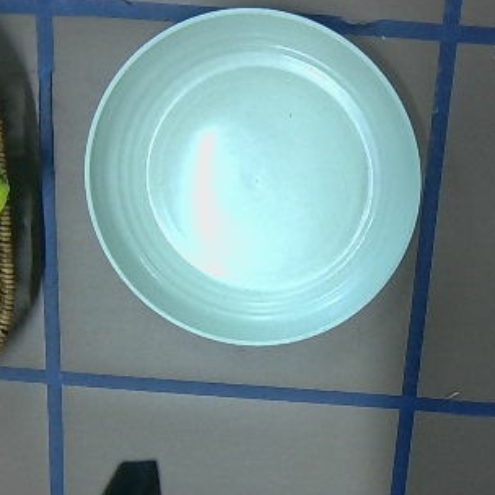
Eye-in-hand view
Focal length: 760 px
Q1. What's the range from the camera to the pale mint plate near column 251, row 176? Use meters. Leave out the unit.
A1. 0.466

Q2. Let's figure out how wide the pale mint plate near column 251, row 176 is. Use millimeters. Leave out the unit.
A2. 197

